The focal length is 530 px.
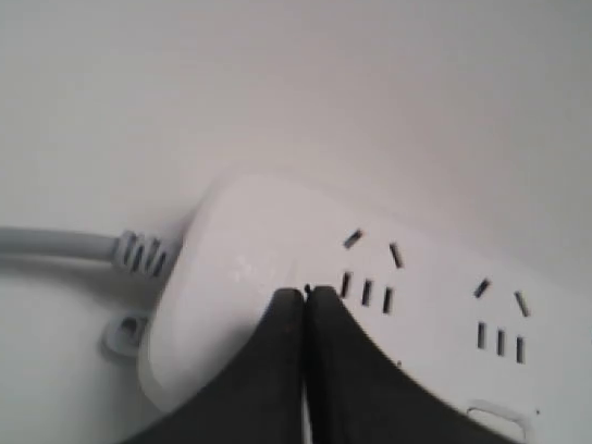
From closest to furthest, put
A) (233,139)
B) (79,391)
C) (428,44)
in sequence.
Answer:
1. (79,391)
2. (233,139)
3. (428,44)

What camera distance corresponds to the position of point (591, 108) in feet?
0.91

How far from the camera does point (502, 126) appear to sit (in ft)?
0.81

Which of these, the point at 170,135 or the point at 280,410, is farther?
the point at 170,135

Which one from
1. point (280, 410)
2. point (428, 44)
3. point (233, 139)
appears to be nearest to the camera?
point (280, 410)

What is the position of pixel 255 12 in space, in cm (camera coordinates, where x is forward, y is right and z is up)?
(22.4, -1.7, 8.8)

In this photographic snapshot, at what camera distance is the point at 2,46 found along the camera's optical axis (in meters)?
0.17

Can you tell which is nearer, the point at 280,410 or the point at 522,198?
the point at 280,410

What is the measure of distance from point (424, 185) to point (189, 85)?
0.10 m

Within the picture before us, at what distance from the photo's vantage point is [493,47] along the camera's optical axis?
273 millimetres

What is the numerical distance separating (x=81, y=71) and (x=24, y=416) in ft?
0.36

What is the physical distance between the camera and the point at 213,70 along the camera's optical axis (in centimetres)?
20.2

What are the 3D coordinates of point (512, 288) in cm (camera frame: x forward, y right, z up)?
(17.1, 6.9, -2.1)

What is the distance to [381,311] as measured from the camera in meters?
0.15

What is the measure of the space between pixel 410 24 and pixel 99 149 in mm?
166

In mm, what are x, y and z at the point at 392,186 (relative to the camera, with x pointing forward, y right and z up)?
(208, 38, 14)

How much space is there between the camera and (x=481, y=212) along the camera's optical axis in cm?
21.9

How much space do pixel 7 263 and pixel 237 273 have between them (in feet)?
0.20

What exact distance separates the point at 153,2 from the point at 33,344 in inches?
5.20

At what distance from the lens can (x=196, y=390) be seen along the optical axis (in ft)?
0.41

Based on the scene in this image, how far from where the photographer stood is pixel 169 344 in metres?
0.13

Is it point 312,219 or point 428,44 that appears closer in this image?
point 312,219

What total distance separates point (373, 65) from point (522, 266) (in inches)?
4.16
